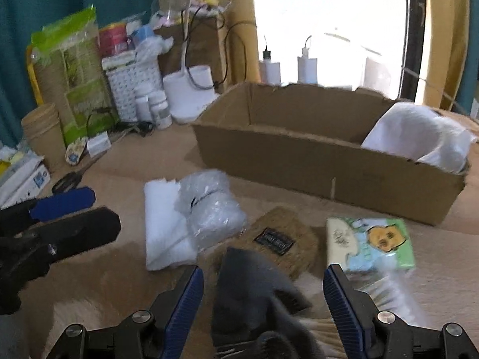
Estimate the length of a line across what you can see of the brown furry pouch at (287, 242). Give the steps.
Physical size ≈ 5.1 cm
Endpoints: (252, 224), (315, 257)
Apparent size = √((315 − 252)² + (257 − 224)²) = 71 px
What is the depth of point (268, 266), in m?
0.14
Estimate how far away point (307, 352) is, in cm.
10.3
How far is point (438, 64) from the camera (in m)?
0.64
